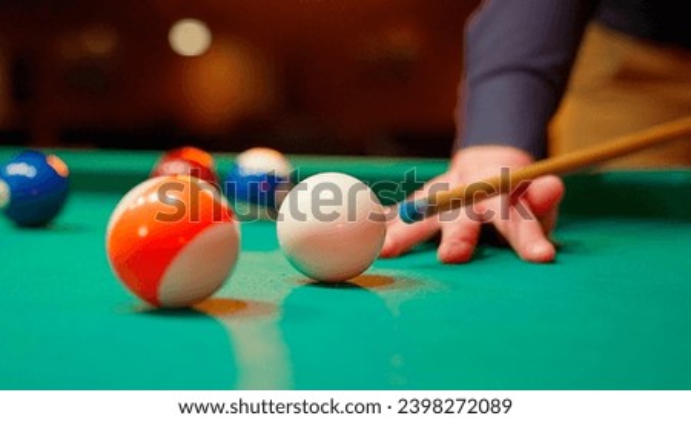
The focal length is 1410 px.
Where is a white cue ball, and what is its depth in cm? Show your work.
Pixel: (330, 226)
Edge pixels: (326, 172), (337, 281)
Span in pixels = √((337 - 326)² + (281 - 172)²) = 110 px
Real span ≈ 5.6 cm
Depth = focal length · real span / span in pixels = 1410 · 5.6 / 110 = 71.8 cm
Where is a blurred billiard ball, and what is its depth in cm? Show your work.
Pixel: (258, 182)
Edge pixels: (240, 215), (275, 149)
Span in pixels = √((275 - 240)² + (215 - 149)²) = 75 px
Real span ≈ 5.3 cm
Depth = focal length · real span / span in pixels = 1410 · 5.3 / 75 = 99.6 cm
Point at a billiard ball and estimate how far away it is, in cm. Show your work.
Pixel: (172, 240)
Edge pixels: (112, 269), (232, 212)
Span in pixels = √((232 - 112)² + (269 - 212)²) = 133 px
Real span ≈ 6.2 cm
Depth = focal length · real span / span in pixels = 1410 · 6.2 / 133 = 65.7 cm
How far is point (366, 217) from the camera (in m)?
0.720
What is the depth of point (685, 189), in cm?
96.2
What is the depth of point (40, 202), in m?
0.899
